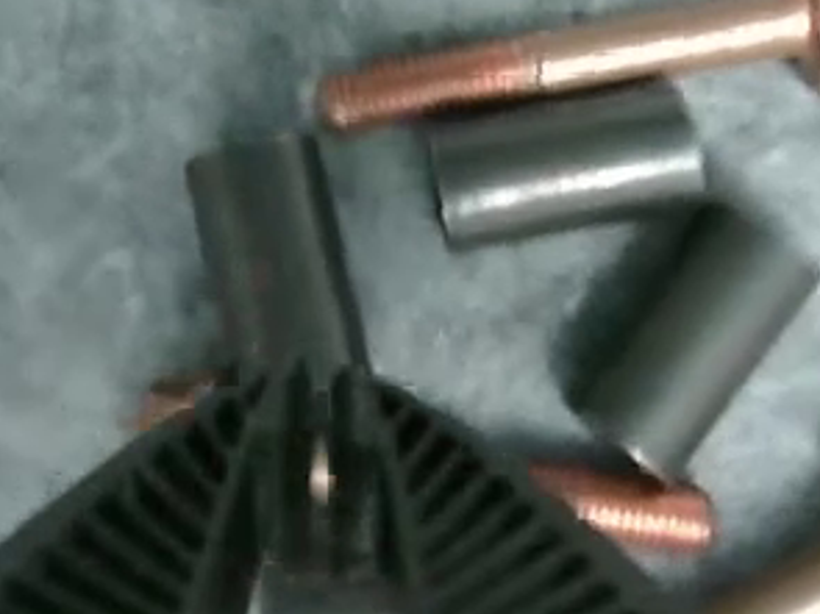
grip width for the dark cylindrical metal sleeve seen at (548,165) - 1.6 centimetres
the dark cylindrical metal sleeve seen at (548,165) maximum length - 3.3 centimetres
